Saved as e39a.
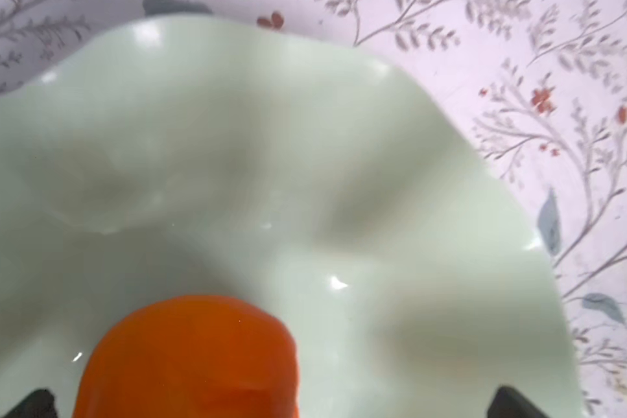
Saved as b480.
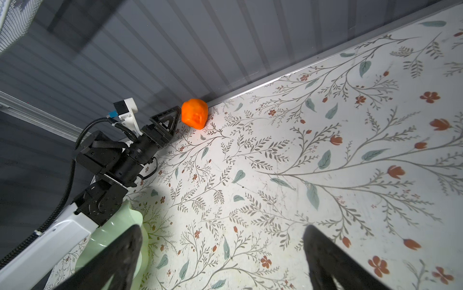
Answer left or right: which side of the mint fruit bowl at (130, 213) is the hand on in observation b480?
Right.
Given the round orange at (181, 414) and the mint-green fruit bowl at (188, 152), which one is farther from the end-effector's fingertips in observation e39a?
The mint-green fruit bowl.
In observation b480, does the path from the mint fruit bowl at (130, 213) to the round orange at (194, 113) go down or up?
Up.
